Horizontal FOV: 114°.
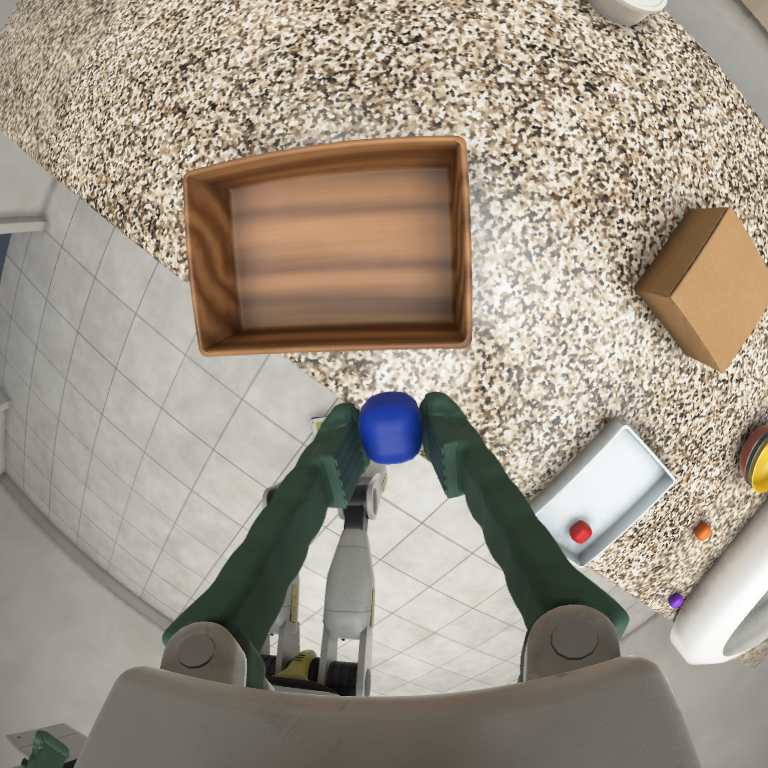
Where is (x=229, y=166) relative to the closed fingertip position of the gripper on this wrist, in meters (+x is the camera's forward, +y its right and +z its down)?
(0.092, -0.133, -0.202)

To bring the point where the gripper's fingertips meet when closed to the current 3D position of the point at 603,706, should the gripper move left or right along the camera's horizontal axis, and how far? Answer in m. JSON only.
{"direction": "right", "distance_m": 0.026}

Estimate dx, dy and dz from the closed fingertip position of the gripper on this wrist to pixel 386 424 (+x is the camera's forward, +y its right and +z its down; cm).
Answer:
(-2.9, -0.4, -0.6)

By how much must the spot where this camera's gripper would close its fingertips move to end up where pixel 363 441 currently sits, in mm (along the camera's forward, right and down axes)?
(-22, -13, 2)

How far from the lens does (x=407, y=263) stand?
363mm

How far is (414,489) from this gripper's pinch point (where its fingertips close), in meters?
1.394

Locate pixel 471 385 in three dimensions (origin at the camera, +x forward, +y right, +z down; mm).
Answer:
(404, 93, 2)

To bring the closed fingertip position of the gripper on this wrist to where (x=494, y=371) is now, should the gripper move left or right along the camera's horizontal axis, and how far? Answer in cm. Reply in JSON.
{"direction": "right", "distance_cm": 11.2}

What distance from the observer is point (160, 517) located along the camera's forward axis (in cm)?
172.4

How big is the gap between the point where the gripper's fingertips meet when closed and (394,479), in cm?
136.9

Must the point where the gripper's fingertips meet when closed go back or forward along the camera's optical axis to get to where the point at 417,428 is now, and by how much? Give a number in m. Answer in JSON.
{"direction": "back", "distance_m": 0.025}

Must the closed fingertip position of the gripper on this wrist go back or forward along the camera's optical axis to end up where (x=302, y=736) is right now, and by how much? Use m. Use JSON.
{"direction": "back", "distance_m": 0.138}

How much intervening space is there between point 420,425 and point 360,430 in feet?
0.079

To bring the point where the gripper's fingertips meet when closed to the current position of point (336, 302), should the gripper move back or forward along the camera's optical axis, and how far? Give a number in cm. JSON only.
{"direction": "forward", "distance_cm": 20.6}

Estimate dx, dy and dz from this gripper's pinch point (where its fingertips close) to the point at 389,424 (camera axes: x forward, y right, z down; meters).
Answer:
(-0.029, -0.003, -0.006)

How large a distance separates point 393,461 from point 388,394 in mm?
28

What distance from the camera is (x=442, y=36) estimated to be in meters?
0.281

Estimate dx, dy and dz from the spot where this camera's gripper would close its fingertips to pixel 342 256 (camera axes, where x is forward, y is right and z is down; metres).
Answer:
(0.190, -0.046, -0.147)

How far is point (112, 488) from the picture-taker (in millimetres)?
1707
